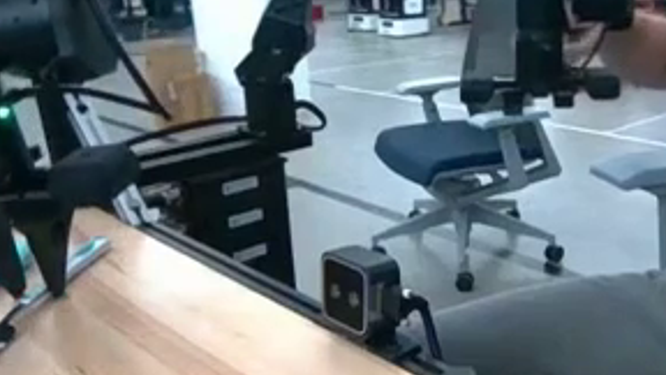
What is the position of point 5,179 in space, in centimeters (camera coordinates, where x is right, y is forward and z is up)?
(-20.7, 51.1, 0.3)

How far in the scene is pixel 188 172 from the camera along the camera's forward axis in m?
0.848

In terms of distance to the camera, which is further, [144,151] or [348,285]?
[144,151]

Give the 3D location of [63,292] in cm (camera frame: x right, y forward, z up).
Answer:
(-20.1, 58.6, -8.1)

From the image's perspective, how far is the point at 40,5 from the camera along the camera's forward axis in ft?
1.585

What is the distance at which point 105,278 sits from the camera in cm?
60.8

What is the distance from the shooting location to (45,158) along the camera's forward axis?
0.561 m

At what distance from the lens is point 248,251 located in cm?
90.5

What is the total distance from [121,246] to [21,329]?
0.150 m

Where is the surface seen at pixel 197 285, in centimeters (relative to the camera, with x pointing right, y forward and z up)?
(-10.2, 58.7, -7.6)

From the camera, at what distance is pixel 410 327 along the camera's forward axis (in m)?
0.479

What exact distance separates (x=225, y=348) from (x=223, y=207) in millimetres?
398

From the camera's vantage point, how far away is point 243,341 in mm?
499

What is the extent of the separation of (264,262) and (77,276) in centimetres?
32.6

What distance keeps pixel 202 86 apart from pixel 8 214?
326.4 centimetres

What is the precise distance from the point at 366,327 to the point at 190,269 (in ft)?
0.656

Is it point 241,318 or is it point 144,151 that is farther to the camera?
point 144,151

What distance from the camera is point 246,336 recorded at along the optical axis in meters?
0.506

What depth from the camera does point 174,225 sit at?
847 mm

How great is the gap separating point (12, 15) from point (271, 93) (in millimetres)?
400
